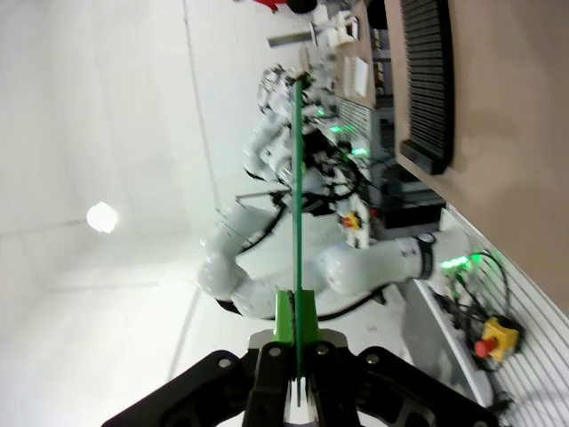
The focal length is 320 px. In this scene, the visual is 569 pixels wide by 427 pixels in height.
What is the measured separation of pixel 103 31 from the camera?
385.4 centimetres

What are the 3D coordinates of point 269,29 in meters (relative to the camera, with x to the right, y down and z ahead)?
(-0.242, -2.868, 4.224)

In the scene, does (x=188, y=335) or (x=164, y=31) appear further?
(x=164, y=31)

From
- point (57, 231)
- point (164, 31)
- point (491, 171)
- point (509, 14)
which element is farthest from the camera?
point (57, 231)

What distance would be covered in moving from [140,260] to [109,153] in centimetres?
188.1

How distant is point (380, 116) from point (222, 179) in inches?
153.96

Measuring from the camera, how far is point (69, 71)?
4.036 metres

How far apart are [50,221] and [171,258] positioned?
2285 millimetres

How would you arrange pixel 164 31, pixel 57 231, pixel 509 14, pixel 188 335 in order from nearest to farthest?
1. pixel 509 14
2. pixel 188 335
3. pixel 164 31
4. pixel 57 231

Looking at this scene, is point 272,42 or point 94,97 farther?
point 94,97

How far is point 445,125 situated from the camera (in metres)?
0.525

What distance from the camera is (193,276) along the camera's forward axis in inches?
174.31

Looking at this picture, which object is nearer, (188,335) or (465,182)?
(465,182)

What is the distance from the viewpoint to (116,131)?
15.178 feet

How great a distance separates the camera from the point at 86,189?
496.7 centimetres

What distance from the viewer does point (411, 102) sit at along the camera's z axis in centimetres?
65.1

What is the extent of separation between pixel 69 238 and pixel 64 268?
58.5cm

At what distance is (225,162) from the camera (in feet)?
16.813

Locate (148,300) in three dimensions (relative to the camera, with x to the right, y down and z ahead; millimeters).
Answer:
(-1844, 1066, 3922)

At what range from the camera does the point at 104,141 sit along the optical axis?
466.5 centimetres

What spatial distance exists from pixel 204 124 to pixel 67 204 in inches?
114.75

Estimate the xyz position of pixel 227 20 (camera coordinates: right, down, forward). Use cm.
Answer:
(-88.3, -299.8, 410.5)

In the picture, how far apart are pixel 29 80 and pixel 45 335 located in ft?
13.226
